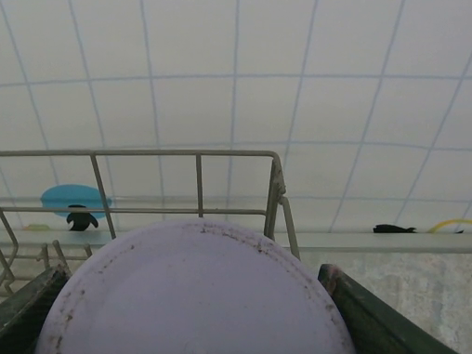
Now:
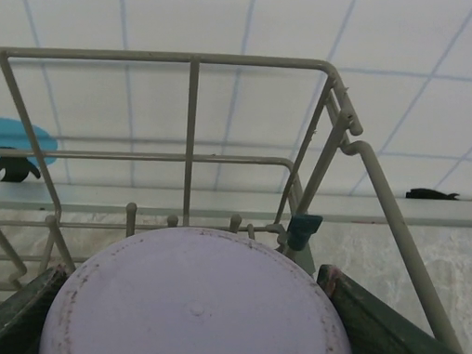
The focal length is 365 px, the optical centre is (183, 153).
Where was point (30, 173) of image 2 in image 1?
[90, 223]
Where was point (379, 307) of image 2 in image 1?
on the gripper
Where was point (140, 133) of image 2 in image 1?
[168, 191]
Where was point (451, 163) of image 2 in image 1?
[399, 204]
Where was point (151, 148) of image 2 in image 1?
[176, 202]
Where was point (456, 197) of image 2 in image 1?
[414, 230]
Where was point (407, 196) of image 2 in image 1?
[374, 231]
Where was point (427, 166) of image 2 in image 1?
[382, 207]
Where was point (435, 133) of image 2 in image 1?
[378, 181]
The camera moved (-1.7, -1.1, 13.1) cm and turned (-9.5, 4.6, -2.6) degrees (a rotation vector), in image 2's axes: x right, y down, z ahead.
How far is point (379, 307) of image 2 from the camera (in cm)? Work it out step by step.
In image 1: it moves with the camera, so can't triangulate
Depth by eye ≈ 6.9 cm
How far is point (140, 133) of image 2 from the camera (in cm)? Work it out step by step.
In image 1: (168, 191)
Lens distortion: small
Corrected for the turn = (168, 191) rotated by (9.5, -4.6, 2.6) degrees = (138, 129)
Parallax in y = 129 - 133 = -4 px, too small to triangulate
Depth by eye ≈ 29.6 cm
